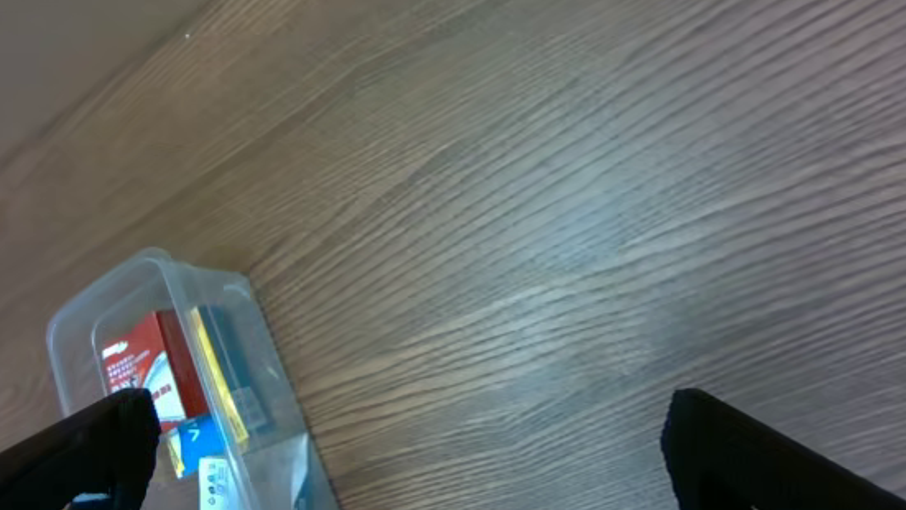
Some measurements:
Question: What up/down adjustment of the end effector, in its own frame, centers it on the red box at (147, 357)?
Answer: Move the gripper 0.193 m down.

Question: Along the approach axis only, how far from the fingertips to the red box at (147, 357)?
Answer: About 0.256 m along the axis.

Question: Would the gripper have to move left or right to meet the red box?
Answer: From what I can see, left.

